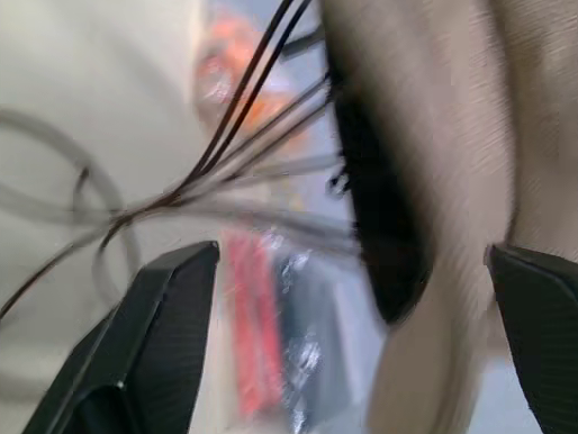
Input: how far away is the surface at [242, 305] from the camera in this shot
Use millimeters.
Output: around 420 millimeters
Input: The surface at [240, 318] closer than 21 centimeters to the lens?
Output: no
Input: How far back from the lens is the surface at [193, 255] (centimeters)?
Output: around 8.7 centimeters
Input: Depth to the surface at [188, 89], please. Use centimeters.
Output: around 48.8 centimeters
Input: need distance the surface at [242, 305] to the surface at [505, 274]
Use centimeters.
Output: around 34.7 centimeters
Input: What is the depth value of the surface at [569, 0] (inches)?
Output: around 3.4 inches
